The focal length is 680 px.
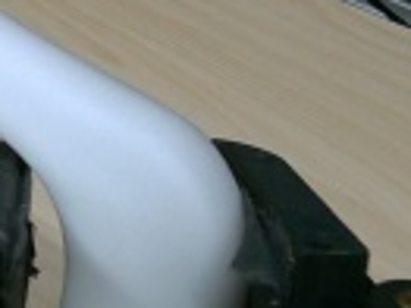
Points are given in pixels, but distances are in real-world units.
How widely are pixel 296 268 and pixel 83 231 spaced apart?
25mm

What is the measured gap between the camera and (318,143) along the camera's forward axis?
386mm

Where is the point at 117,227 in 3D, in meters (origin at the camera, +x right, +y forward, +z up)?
(-0.011, 0.081, -0.009)

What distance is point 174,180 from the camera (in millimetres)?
80

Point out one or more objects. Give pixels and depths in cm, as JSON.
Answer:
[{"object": "white handle", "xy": [133, 234], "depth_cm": 8.0}]

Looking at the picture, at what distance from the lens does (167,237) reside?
80mm

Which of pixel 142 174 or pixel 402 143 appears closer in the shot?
pixel 142 174

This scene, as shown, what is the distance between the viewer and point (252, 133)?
1.279 feet

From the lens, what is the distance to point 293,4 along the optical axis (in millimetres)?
445

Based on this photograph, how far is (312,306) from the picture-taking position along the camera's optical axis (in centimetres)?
7.7

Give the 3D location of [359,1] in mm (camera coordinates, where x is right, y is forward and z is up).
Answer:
(267, 1314, 275)

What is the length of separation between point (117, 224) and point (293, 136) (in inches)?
12.31

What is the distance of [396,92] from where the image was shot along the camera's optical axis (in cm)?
40.5

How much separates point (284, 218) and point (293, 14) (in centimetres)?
37.2

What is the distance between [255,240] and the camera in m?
0.085
